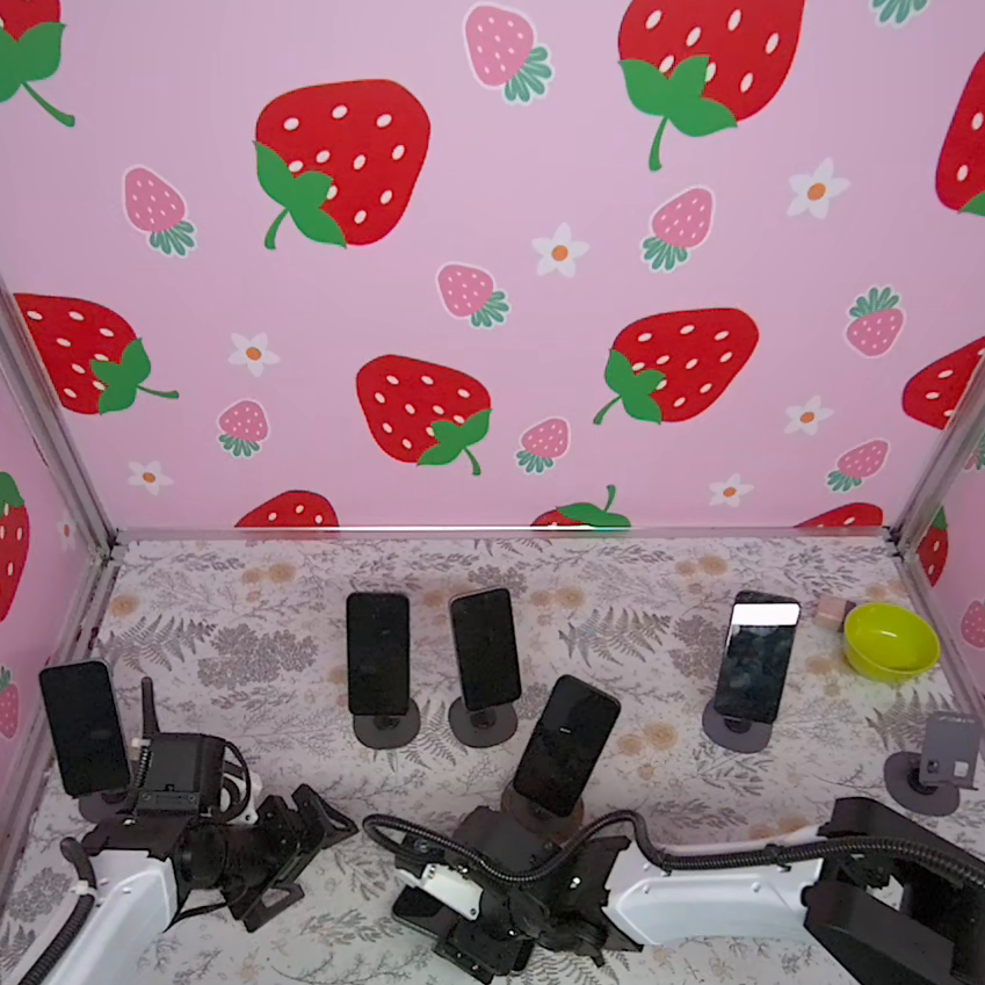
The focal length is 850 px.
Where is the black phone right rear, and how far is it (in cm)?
(760, 635), 96.2 cm
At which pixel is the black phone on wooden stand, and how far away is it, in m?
(556, 760), 1.022 m
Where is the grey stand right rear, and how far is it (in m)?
(739, 736), 1.022 m
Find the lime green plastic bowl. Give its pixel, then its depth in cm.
(888, 642), 110.4 cm
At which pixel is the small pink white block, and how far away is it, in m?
(830, 609), 1.120 m
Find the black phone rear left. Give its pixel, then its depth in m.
(379, 642), 0.952 m
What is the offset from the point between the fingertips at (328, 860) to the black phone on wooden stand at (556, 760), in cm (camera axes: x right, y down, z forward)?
24.8, -7.1, 17.0
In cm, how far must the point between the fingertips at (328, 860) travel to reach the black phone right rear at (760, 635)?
53.5
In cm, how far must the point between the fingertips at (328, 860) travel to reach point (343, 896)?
7.1
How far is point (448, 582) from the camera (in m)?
1.183
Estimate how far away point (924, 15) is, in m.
0.780
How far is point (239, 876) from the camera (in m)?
0.730
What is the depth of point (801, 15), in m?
0.781
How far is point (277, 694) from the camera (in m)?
1.061
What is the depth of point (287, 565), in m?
1.203
